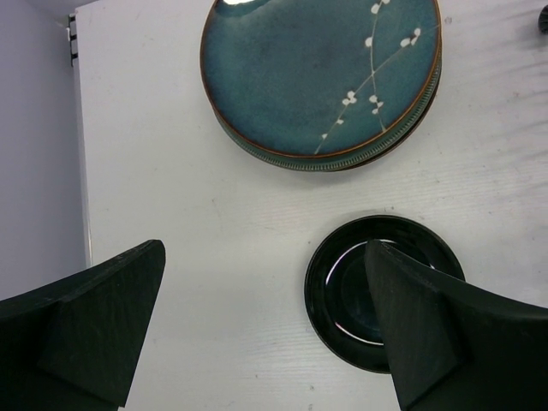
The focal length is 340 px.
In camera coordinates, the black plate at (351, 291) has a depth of 34.3 centimetres.
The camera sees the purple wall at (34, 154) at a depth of 41.8 centimetres.
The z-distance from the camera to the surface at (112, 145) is 43.7 centimetres.
